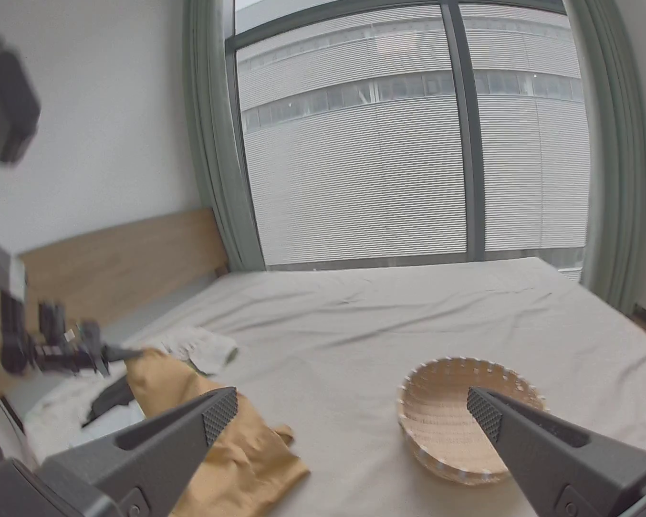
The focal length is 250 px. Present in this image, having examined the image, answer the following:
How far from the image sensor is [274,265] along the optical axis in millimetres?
1707

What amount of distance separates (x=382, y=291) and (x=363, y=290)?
82 mm

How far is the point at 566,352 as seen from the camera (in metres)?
0.428

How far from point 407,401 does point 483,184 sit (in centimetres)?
116.7

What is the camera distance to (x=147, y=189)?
1220 millimetres

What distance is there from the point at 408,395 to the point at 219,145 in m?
1.610

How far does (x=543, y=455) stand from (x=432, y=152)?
4.794 ft

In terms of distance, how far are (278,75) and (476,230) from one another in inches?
59.72

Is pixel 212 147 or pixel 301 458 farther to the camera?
pixel 212 147

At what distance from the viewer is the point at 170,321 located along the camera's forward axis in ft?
3.456

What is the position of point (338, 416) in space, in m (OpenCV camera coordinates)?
(0.026, 0.330, 0.467)

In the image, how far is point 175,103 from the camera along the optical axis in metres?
1.359

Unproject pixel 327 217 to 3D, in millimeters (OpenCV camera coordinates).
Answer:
(26, -249, 1509)

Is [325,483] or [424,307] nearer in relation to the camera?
[325,483]

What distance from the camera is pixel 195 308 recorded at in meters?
1.175

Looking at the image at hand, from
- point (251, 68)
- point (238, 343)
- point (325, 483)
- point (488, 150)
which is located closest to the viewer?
point (325, 483)

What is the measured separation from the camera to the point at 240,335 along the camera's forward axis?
865 millimetres

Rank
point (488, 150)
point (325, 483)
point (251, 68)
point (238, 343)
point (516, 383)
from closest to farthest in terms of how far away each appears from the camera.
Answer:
point (325, 483) < point (516, 383) < point (238, 343) < point (488, 150) < point (251, 68)

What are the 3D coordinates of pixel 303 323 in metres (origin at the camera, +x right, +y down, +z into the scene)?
(-0.073, 0.232, 0.874)

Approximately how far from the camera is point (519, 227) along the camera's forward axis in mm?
1089

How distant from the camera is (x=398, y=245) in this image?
1420 millimetres

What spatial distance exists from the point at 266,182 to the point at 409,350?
4.423ft

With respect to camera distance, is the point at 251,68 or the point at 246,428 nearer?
the point at 246,428
